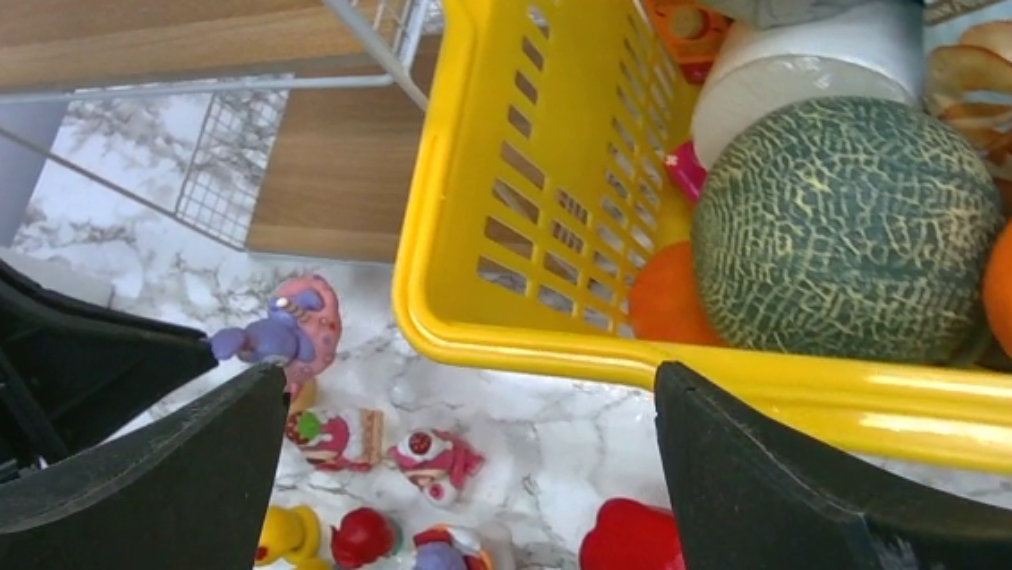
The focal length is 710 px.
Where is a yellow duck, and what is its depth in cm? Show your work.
Location: (289, 535)
Edges: (287, 508), (287, 560)
Span in the image = 560 − 508 = 52 px
True span ≈ 3.3 cm
Depth = focal length × true span ÷ span in the image = 710 × 3.3 ÷ 52 = 45.1 cm
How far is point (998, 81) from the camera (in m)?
0.252
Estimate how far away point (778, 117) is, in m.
0.274
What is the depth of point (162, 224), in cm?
64.5
